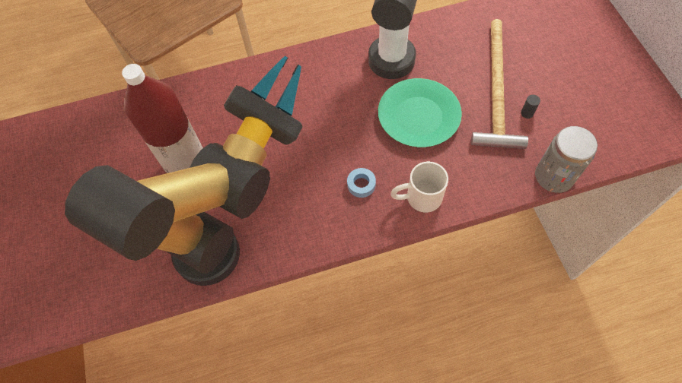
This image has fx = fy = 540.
If you measured from the camera, how much farther would the point at (492, 1) be than the jar at (566, 159)? Answer in a sentence. Depth difference is 33.9 centimeters.
What distance is the point at (94, 156) from the camera at? Tell me briefly. Around 113.7 centimeters.
Need the farther of the bottle at (160, 120) and the hammer at (498, 100) from the camera. Answer in a sentence. The hammer, it's more distant.
How far is the plate at (419, 112) from where the picture was taken? Tell me briefly. 115.3 centimeters, roughly.
More than 300 centimeters between the camera and the point at (371, 359)? no
